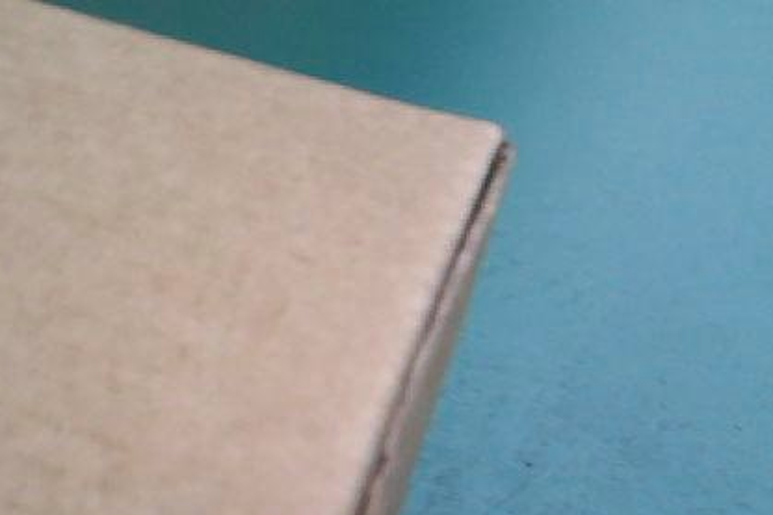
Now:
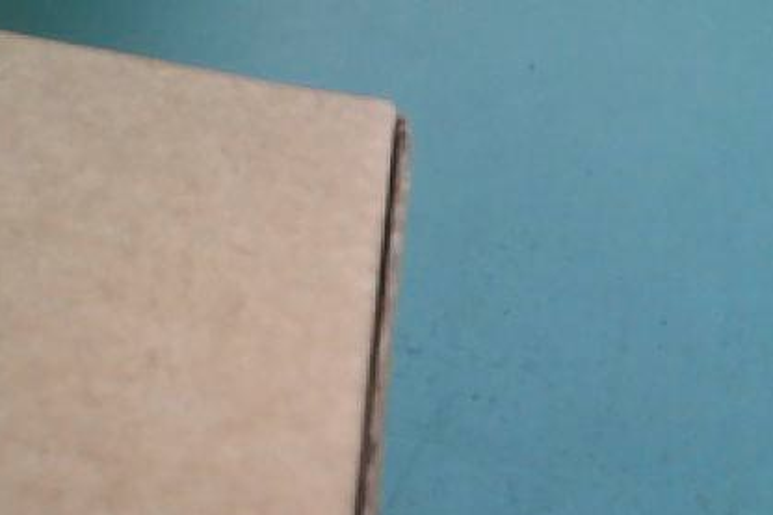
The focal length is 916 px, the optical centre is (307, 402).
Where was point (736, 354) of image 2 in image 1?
out of view
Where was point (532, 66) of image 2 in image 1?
out of view
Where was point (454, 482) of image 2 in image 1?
out of view
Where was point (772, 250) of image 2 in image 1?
out of view
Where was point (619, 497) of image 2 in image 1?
out of view
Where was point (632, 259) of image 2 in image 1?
out of view
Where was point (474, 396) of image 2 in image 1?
out of view
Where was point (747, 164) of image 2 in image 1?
out of view
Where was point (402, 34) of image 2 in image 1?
out of view
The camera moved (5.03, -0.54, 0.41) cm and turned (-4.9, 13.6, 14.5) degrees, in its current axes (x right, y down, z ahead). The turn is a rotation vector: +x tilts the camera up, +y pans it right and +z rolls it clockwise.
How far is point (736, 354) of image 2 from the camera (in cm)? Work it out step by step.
Match in image 1: out of view, so can't triangulate
Depth ≈ 33.1 cm
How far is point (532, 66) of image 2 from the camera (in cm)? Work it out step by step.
Match in image 1: out of view, so can't triangulate
Depth ≈ 38.5 cm
